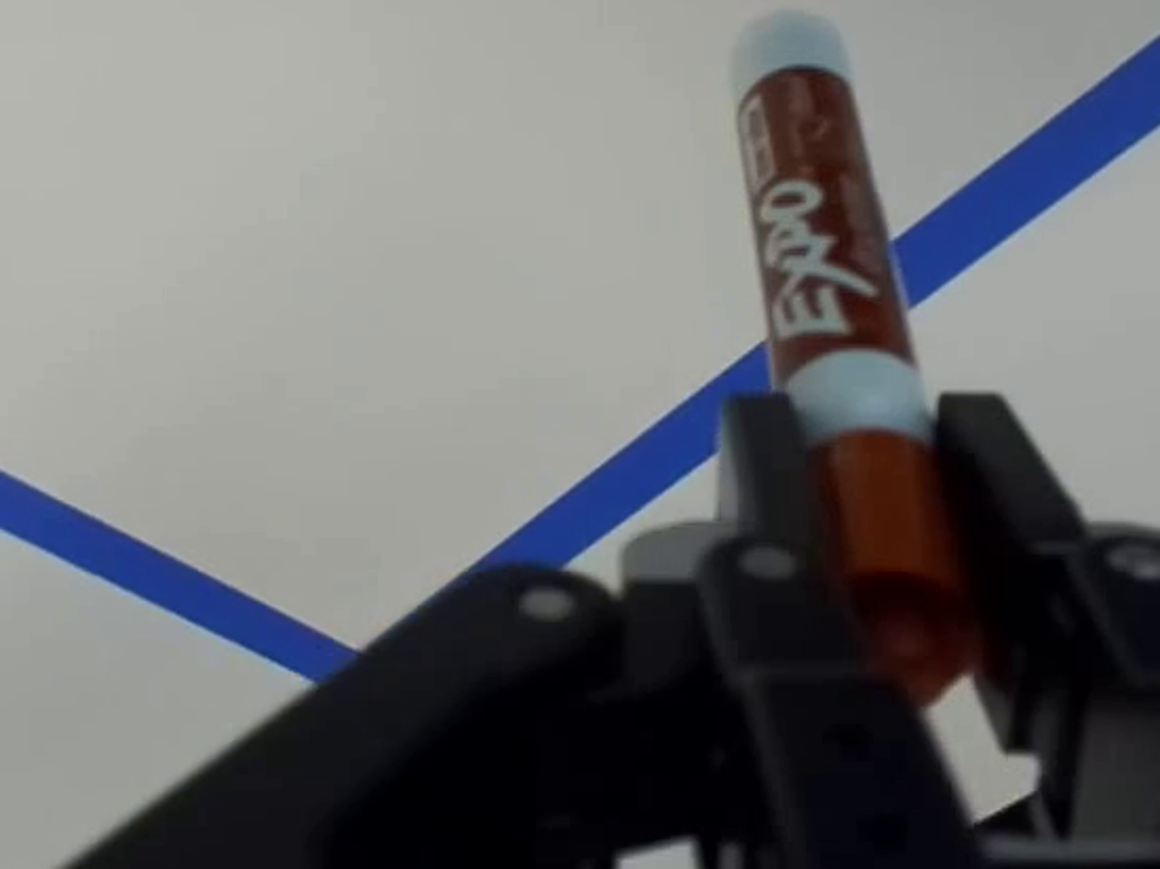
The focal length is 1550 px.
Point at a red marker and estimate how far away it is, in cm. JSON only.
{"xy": [815, 214], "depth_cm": 19.6}
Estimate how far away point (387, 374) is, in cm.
46.1
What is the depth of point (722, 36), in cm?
38.8
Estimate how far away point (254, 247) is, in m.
0.426
